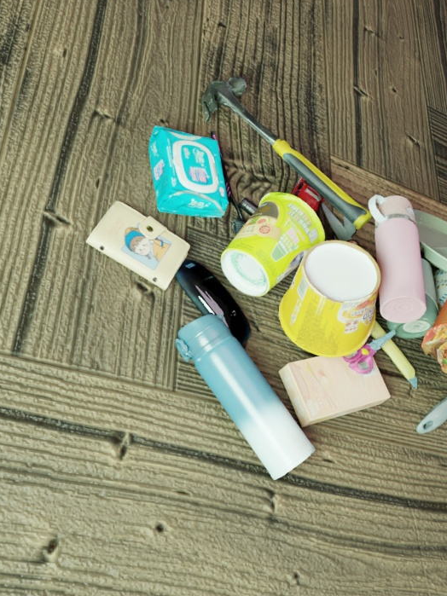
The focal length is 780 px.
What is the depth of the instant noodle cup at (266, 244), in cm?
108.4
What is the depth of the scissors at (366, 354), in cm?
113.3
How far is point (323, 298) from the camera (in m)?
1.021
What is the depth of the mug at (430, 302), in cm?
122.9
